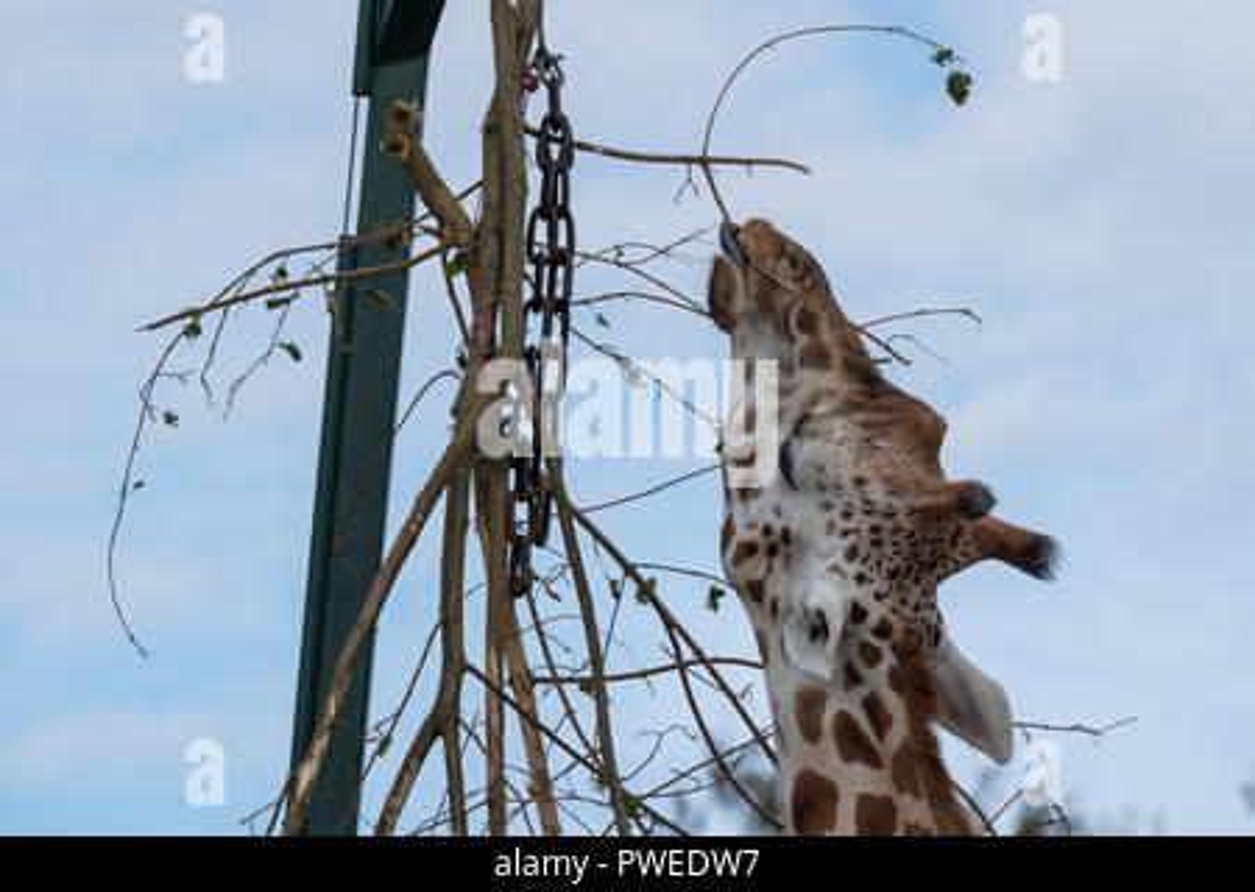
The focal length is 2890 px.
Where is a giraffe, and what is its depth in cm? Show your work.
Position in the image: (849, 556)
Opposite edges: (765, 221), (910, 829)
Size in the image = √((910 − 765)² + (829 − 221)²) = 625 px
Real size ≈ 88.0 cm
Distance = focal length × real size / size in the image = 2890 × 88.0 / 625 = 406.9 cm
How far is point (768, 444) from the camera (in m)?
4.121
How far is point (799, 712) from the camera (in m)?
4.050
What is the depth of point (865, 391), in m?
4.165
